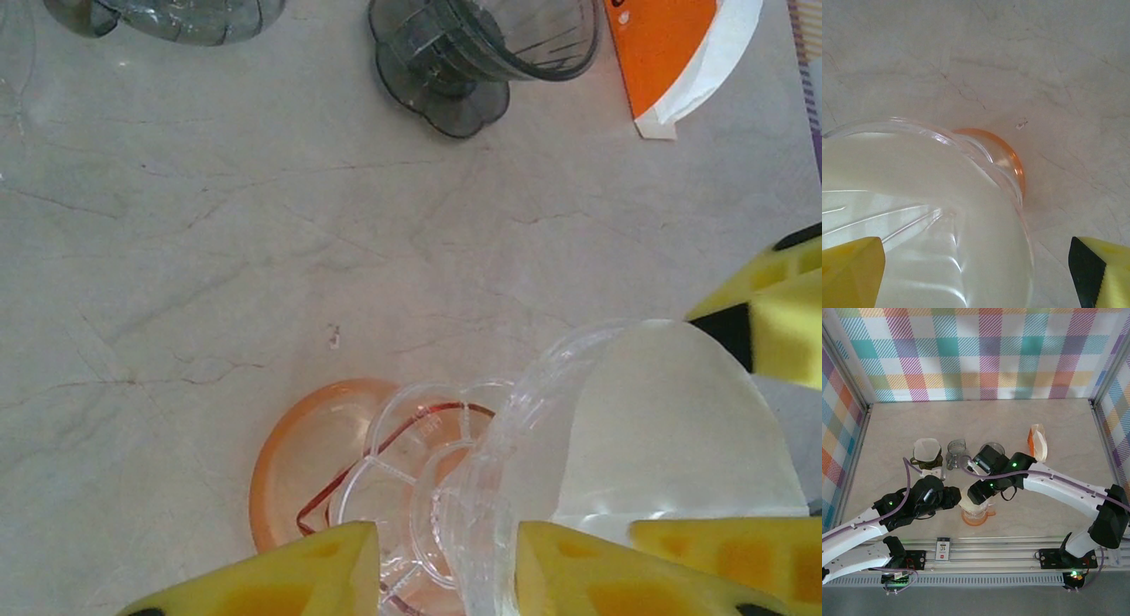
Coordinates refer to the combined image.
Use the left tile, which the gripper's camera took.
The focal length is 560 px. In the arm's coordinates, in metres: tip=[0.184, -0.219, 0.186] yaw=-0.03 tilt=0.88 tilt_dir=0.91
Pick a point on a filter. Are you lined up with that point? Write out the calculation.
Filter: at (664, 438)
Where the gripper would land, going straight down: (210, 500)
Error right in the picture ~ 0.077 m
Error up in the picture ~ 0.020 m
Picture right, in the arm's axes = (cos(yaw), sin(yaw)) = (cos(-0.03), sin(-0.03)) = (1.000, -0.030)
Picture up, in the arm's axes = (-sin(yaw), cos(yaw)) = (0.030, 1.000)
Move = error right * picture right + error up * picture up = 0.077 * (1.000, -0.030) + 0.020 * (0.030, 1.000) = (0.078, 0.018) m
Target = tip + move = (0.184, -0.219) + (0.078, 0.018) = (0.262, -0.201) m
Length of the move = sqrt(0.078**2 + 0.018**2) = 0.080 m
Lined up (within 0.02 m)? 0.080 >= 0.02, so no
